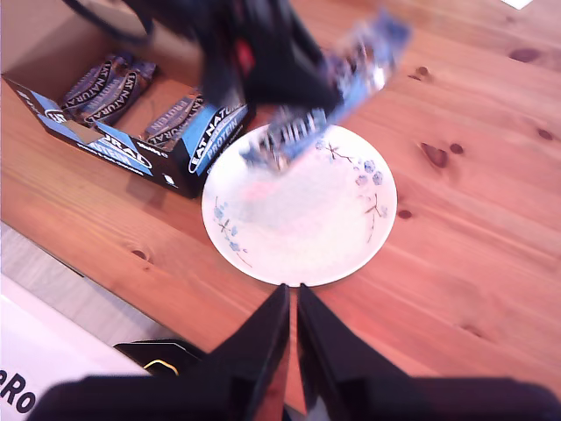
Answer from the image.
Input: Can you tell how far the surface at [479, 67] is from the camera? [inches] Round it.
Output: Approximately 20 in
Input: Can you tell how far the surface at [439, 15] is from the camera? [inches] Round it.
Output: Approximately 23 in
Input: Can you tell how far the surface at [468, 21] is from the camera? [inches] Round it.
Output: Approximately 22 in
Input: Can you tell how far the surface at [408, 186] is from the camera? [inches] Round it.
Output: Approximately 17 in
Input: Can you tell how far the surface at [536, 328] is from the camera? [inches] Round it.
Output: Approximately 14 in
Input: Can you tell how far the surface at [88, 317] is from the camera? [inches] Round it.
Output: Approximately 45 in
